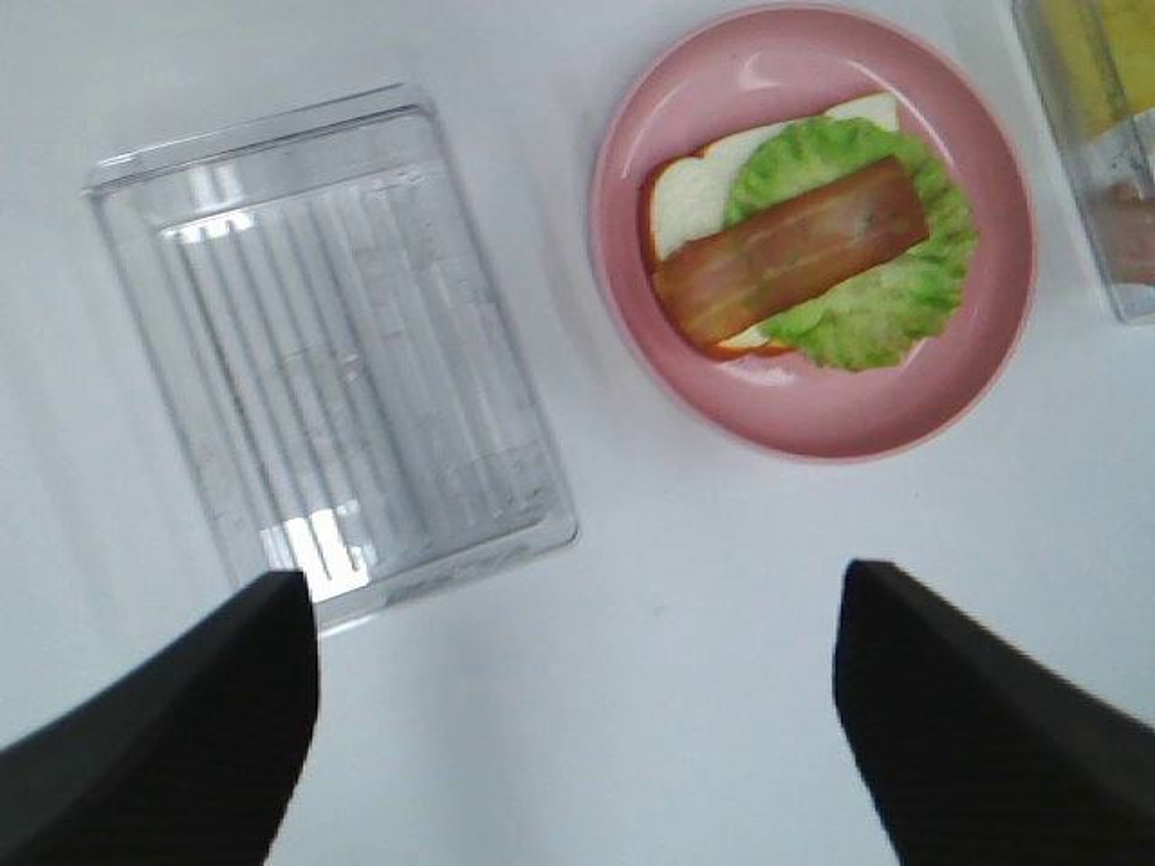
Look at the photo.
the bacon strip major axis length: 123 millimetres
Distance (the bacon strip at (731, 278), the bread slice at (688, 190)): 45 millimetres
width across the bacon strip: 43 millimetres
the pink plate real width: 196 millimetres
